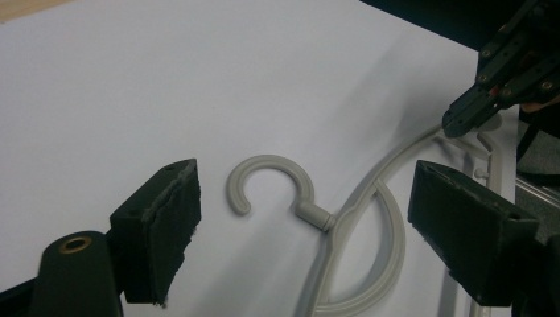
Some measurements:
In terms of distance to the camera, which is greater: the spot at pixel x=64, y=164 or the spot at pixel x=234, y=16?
spot at pixel x=234, y=16
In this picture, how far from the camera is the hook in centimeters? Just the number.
23.1
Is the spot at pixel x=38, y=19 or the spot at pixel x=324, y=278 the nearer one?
spot at pixel x=324, y=278
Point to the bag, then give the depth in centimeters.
Not in frame.
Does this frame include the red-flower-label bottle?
Nope.
